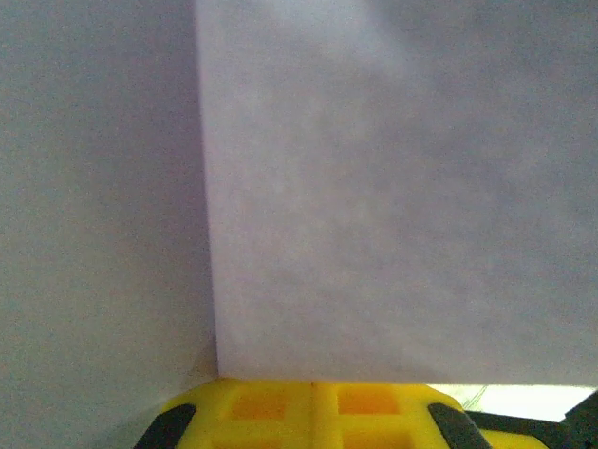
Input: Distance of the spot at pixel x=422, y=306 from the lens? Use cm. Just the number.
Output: 6.9
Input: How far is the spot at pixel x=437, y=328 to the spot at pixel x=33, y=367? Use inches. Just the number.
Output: 2.5
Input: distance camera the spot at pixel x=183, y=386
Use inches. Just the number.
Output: 2.6
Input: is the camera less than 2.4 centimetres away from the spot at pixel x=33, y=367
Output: No.
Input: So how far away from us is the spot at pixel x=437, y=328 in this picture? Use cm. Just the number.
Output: 7.0
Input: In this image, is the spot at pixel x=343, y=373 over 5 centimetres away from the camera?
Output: Yes.
